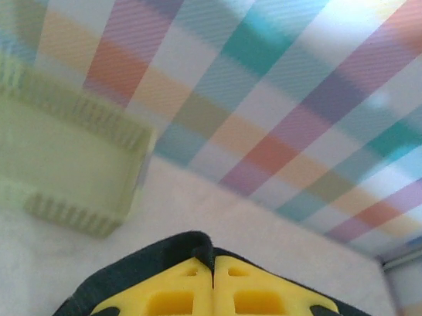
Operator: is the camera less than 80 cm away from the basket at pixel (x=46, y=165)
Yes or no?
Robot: yes
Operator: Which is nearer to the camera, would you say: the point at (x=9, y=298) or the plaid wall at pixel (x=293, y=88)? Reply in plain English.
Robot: Looks like the point at (x=9, y=298).
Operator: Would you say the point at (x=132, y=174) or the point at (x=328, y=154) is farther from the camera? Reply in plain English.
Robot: I think the point at (x=328, y=154).
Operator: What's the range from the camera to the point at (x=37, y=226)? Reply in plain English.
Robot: Roughly 42.9 cm from the viewpoint.
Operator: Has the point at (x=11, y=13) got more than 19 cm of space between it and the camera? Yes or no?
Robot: yes
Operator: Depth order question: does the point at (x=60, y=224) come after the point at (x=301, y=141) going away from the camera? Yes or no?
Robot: no
